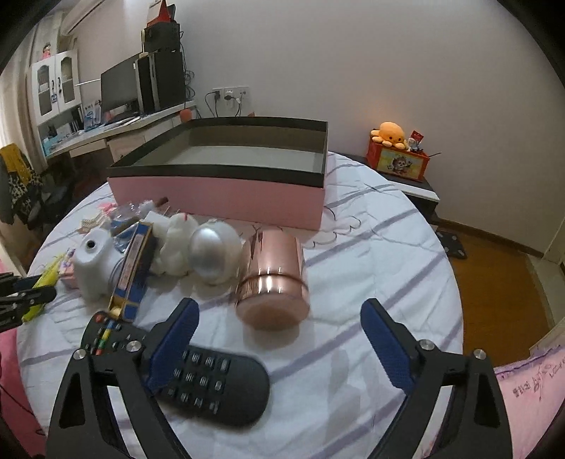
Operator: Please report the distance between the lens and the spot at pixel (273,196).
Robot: approximately 19.5 cm
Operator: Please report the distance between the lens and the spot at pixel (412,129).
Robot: approximately 98.9 cm
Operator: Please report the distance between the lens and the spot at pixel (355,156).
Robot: approximately 119.4 cm
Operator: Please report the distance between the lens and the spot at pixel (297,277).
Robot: approximately 12.2 cm
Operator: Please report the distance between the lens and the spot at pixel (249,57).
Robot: approximately 90.8 cm
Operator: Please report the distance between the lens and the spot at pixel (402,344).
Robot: approximately 6.7 cm
